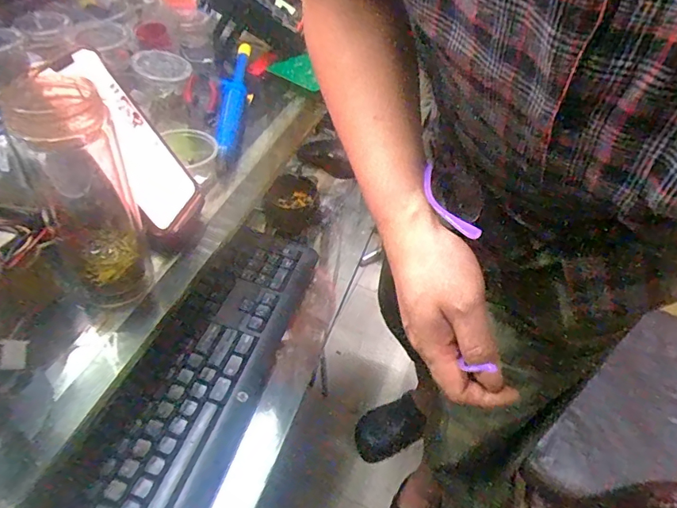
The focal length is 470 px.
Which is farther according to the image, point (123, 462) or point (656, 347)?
point (656, 347)

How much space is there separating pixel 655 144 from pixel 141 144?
0.407 meters

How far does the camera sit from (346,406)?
128.5 centimetres

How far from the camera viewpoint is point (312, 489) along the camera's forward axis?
45.15 inches

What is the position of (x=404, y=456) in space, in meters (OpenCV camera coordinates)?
(0.163, 0.499, 1.158)

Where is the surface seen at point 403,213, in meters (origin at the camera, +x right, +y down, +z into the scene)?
(0.049, -0.031, 0.358)

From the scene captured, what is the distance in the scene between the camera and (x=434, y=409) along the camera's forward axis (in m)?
1.191

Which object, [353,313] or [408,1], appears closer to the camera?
[408,1]

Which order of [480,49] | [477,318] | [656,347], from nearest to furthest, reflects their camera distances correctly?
[480,49]
[477,318]
[656,347]

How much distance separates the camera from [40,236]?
0.369 meters

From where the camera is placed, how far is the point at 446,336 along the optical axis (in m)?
0.342

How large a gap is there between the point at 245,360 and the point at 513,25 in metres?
0.394

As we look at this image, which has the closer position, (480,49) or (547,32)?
(547,32)

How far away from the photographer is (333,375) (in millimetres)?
1334

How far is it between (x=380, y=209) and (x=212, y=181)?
0.850 ft

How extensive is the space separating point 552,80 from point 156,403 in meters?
0.427

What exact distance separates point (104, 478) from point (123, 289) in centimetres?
16.1

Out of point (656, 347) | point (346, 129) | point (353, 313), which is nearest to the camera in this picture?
point (346, 129)

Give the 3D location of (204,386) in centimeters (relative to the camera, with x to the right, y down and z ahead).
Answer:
(-13.5, 13.4, 47.3)

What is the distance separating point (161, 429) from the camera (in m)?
0.440

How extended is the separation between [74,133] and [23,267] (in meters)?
0.127

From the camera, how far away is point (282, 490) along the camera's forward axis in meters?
1.148

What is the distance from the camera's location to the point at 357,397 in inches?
51.17
